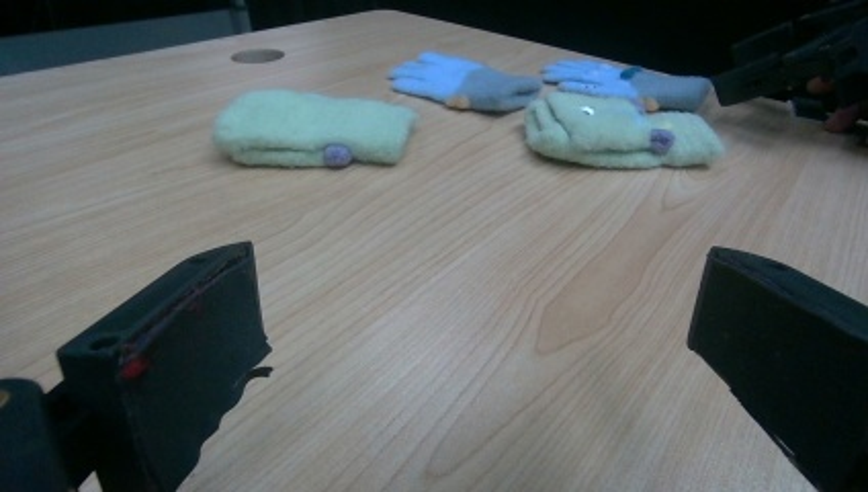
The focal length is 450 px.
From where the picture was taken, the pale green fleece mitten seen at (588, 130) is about 0.261 m away.
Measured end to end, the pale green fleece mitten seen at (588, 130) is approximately 0.121 m.
